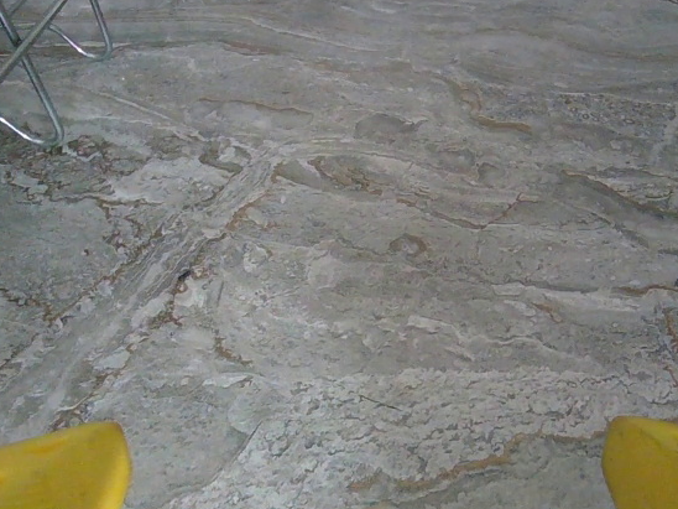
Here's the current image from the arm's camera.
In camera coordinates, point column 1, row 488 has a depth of 68 mm.
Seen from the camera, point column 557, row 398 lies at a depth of 152 mm.
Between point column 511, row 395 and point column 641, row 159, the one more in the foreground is point column 511, row 395.
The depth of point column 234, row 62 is 295 mm.
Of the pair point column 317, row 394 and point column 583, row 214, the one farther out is point column 583, row 214.
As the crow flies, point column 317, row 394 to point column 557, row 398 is 78 mm.
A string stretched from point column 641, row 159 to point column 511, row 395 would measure 138 mm.
